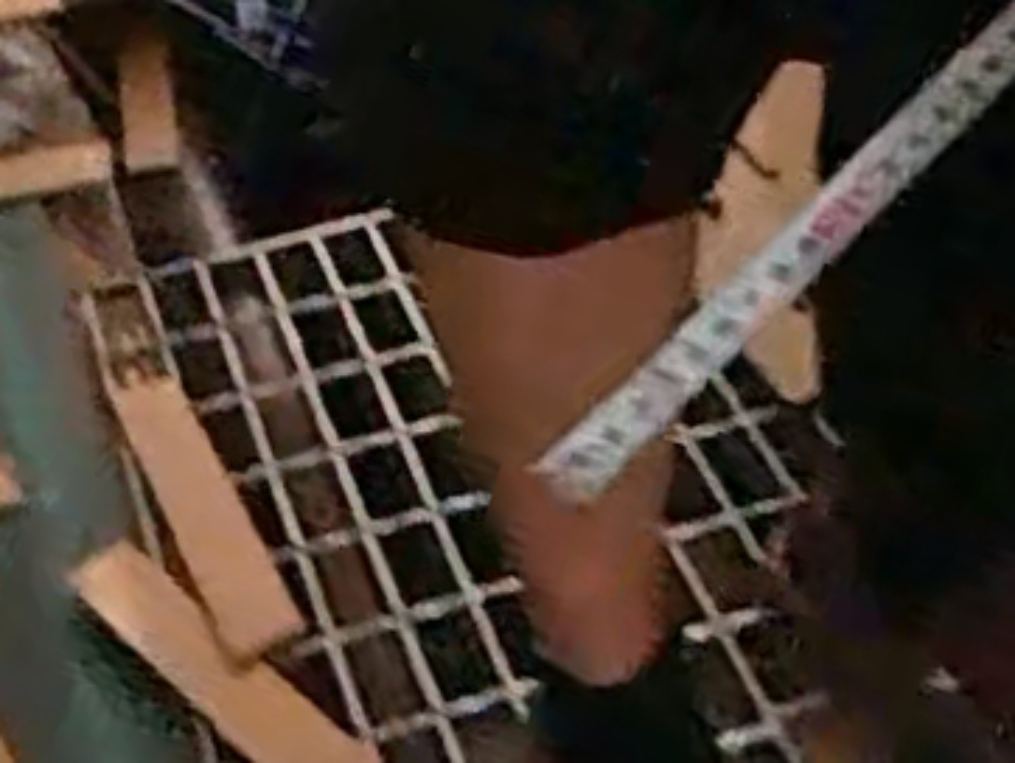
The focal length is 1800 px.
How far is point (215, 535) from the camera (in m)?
0.938
